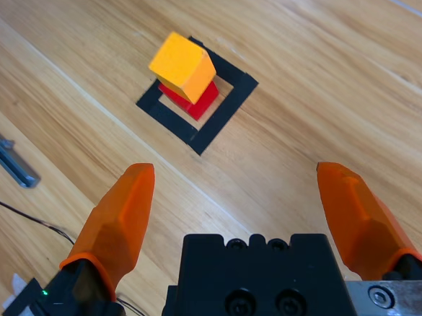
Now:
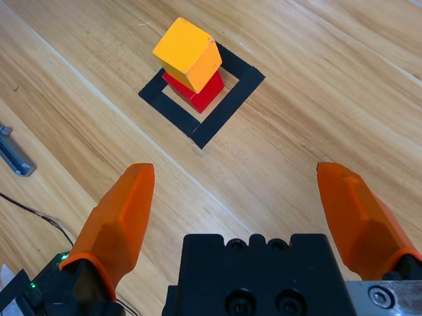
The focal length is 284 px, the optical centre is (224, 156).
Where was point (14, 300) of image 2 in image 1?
[27, 307]
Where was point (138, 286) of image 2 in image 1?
[145, 289]
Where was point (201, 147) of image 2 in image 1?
[199, 154]
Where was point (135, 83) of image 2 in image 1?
[133, 93]
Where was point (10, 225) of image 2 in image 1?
[19, 236]
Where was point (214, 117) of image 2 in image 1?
[211, 124]
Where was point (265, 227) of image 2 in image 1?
[263, 229]
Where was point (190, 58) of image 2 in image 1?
[185, 72]
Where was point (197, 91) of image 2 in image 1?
[193, 102]
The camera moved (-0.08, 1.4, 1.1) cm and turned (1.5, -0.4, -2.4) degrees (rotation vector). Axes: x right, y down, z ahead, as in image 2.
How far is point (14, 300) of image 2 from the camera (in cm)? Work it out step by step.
Same point in image 1: (27, 307)
Lens distortion: small
Without the rotation = (27, 307) rotated by (-1.5, 0.4, 2.4) degrees = (21, 307)
Shift in x = 21 - 14 = 7 px, too small to triangulate
Estimated depth ≈ 29.2 cm
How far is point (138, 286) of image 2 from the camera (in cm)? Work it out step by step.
Same point in image 1: (145, 289)
Lens distortion: small
Without the rotation = (145, 289) rotated by (-1.5, 0.4, 2.4) degrees = (140, 294)
Shift in y = 294 - 286 = 8 px, too small to triangulate
Estimated depth ≈ 28.3 cm
